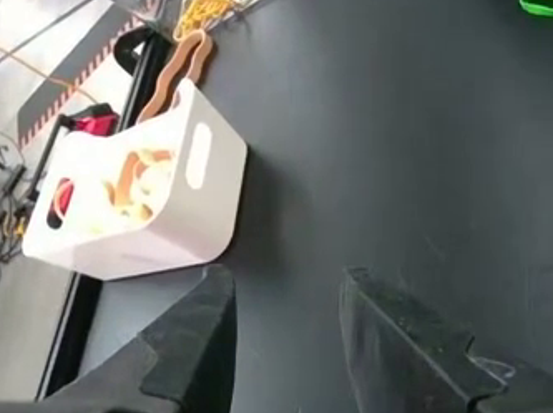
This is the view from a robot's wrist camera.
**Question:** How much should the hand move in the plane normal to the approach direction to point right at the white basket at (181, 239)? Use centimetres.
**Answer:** 5.6 centimeters to the left; 11.6 centimeters down

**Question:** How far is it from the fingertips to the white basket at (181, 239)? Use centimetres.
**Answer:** About 30.5 centimeters

